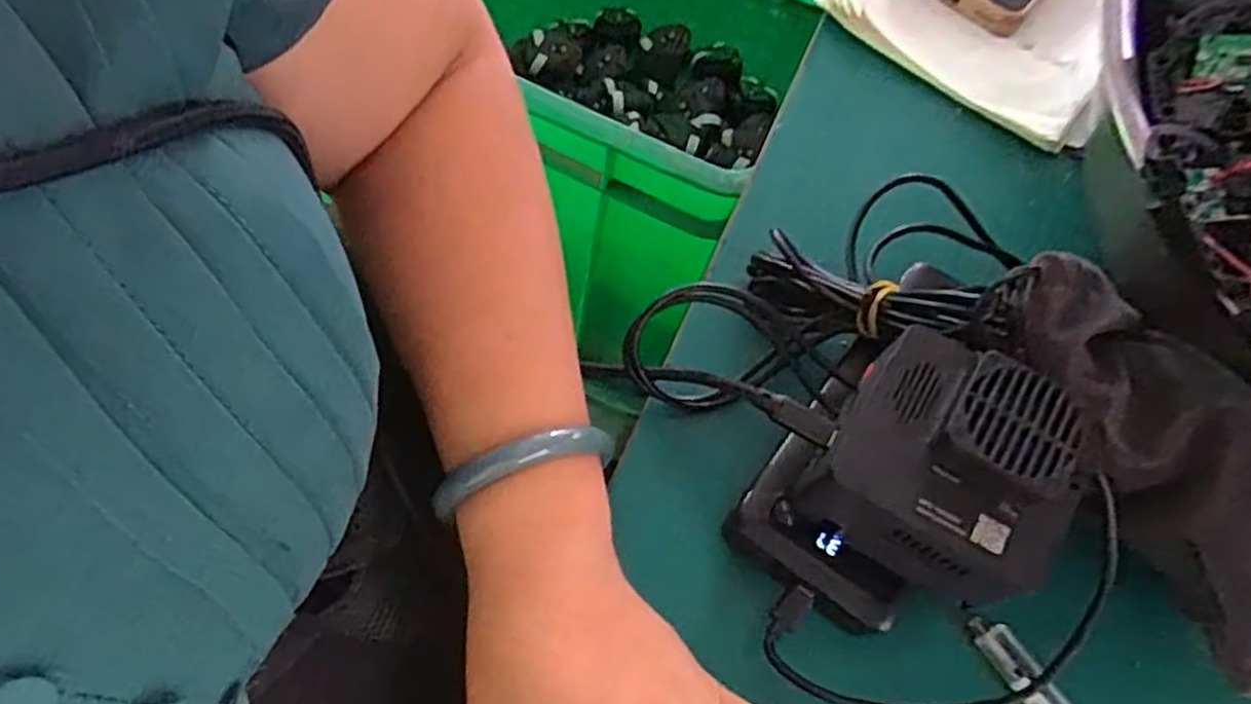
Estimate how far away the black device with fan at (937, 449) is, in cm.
29.3
